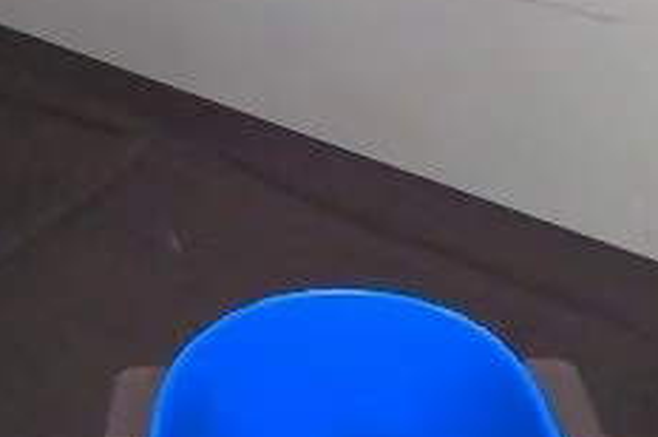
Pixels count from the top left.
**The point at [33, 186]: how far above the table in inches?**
0.0

